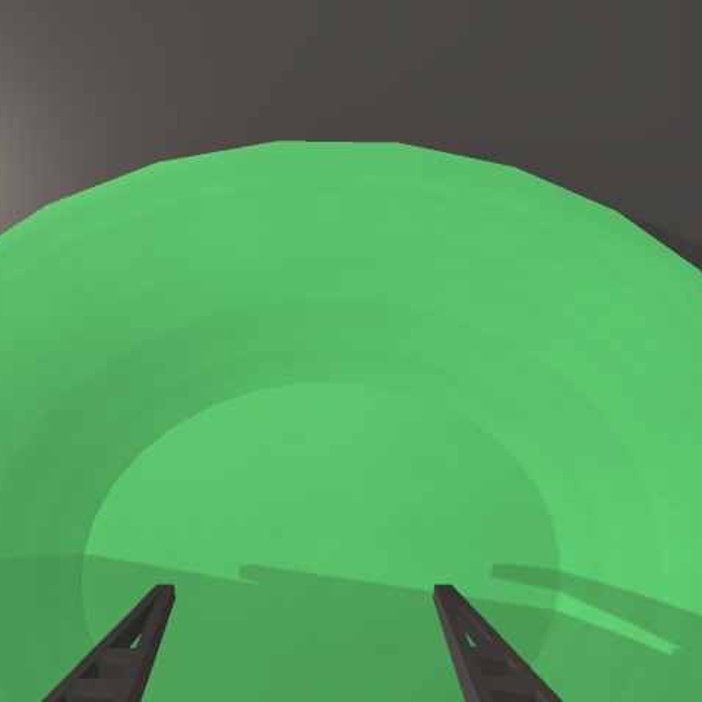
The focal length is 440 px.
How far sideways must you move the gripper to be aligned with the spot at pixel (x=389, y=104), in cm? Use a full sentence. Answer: Measured left/right from the fingertips, the spot at pixel (x=389, y=104) sits 1.8 cm to the right.
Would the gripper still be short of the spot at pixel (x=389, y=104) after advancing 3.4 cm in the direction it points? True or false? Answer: False
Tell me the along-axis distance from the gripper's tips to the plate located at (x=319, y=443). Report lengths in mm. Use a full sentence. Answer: Along the tool axis, the plate located at (x=319, y=443) sits beyond the tool tip by 11 mm.
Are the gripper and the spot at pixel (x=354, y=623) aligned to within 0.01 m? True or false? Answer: False
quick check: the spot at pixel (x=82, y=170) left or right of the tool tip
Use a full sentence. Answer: In the photo, the spot at pixel (x=82, y=170) is found to the left of the gripper.
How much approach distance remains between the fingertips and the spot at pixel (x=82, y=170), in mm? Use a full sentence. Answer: In the gripper's forward direction, the gap from the tips to the spot at pixel (x=82, y=170) measures 14 mm.
